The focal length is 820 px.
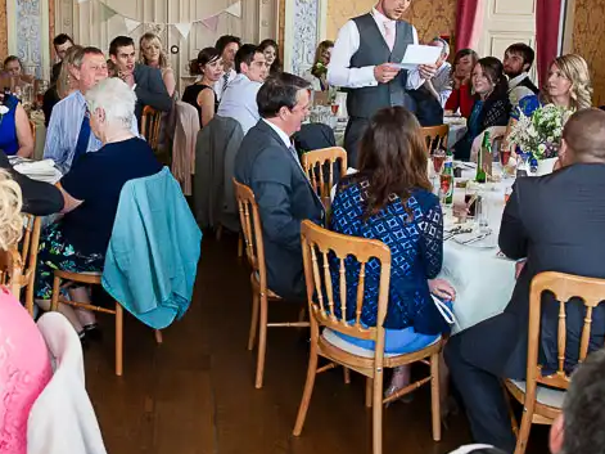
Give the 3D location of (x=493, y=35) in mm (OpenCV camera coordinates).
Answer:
(1896, -1927, 8504)

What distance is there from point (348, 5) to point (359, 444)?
631cm

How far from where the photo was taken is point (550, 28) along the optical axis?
6.84m

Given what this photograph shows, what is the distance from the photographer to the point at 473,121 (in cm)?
576

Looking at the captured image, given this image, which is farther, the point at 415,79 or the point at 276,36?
the point at 276,36

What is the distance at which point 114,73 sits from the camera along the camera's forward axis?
6.33 meters

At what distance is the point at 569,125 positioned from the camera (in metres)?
2.74

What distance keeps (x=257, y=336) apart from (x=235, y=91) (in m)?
2.07

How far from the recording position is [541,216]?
268cm

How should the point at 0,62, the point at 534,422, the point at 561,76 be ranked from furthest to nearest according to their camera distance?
the point at 0,62
the point at 561,76
the point at 534,422

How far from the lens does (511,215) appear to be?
2.84 metres

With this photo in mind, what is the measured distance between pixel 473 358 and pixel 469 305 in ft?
0.95

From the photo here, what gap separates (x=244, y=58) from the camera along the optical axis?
18.8 ft

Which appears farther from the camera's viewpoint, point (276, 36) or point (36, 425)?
point (276, 36)

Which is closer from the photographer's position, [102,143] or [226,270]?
[102,143]

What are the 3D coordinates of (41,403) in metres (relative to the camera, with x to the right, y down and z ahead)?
(-0.55, 0.37, 1.71)

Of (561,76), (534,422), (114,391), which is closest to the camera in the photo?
(534,422)

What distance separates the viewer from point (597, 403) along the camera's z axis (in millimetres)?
1221

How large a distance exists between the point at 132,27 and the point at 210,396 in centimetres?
604

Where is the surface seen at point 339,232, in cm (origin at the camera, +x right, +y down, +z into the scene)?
(13, 2, 315)

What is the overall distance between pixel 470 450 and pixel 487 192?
2558 millimetres

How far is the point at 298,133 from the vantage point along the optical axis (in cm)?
555

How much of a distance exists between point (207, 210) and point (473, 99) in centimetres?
236
